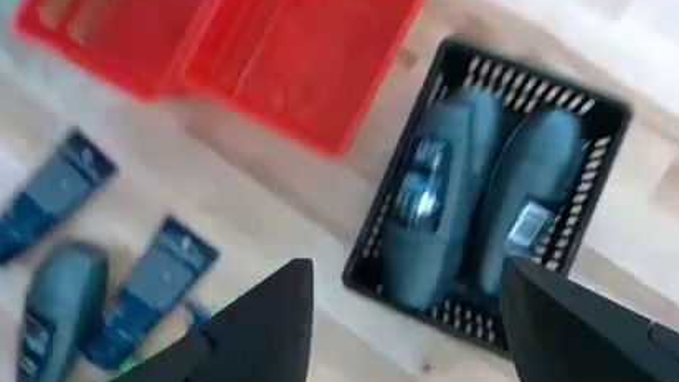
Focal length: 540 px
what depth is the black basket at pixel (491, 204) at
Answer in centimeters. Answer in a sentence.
I'd estimate 30.8cm.
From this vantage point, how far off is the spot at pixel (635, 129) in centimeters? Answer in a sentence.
The spot at pixel (635, 129) sits about 33.3cm away.
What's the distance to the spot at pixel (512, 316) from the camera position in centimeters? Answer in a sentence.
The spot at pixel (512, 316) sits about 10.7cm away.
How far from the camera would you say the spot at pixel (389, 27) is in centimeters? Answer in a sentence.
I'd estimate 36.2cm.
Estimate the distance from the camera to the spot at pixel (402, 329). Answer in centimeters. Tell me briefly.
Depth: 34.6cm.
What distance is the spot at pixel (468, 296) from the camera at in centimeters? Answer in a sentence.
It's about 33.0cm away.
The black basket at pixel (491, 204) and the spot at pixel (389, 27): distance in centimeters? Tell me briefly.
About 14.0cm apart.
